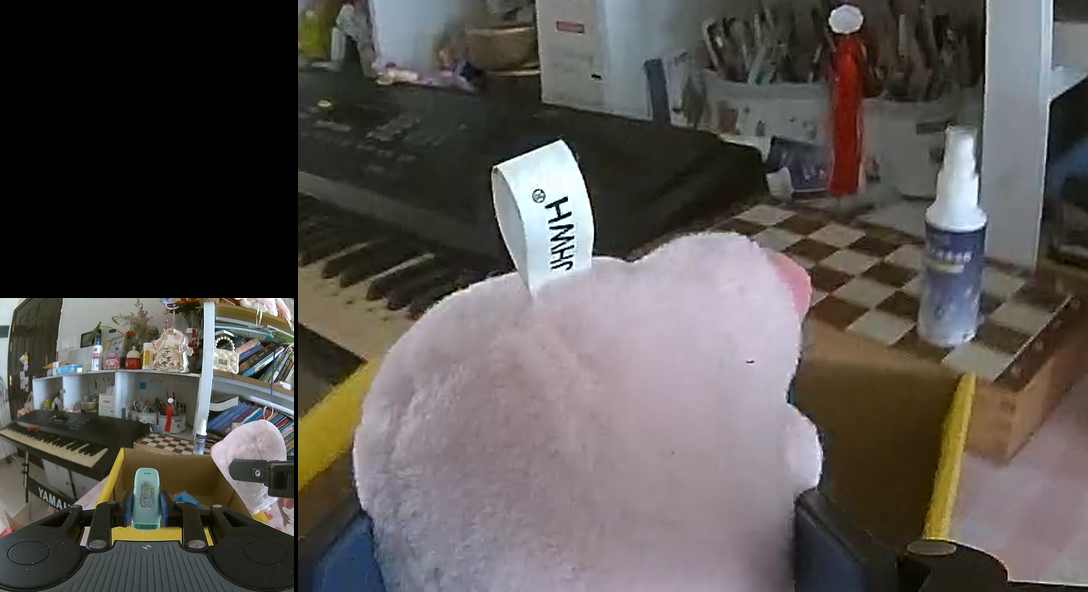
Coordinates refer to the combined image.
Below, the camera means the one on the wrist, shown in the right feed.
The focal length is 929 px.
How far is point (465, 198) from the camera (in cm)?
75.2
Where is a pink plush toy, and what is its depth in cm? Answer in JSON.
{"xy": [588, 489], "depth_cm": 11.0}
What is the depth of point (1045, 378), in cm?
45.7
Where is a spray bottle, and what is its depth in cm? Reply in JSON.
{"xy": [953, 253], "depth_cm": 45.4}
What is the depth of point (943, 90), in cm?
74.2
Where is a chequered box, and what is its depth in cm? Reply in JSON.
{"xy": [879, 278], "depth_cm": 55.9}
